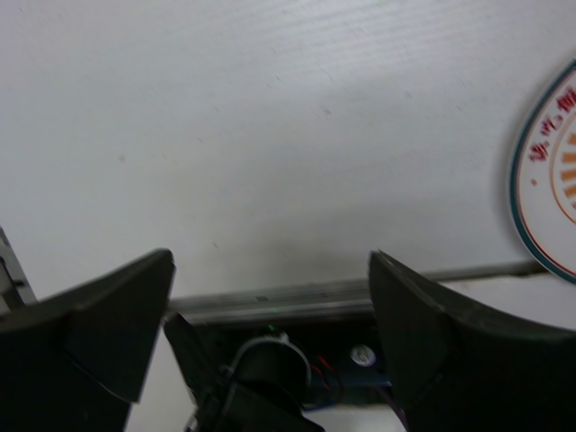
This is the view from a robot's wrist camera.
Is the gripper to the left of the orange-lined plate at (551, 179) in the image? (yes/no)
Yes
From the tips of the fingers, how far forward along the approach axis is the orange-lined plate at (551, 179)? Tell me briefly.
The approach-axis offset between the TCP and the orange-lined plate at (551, 179) is 8.4 centimetres.
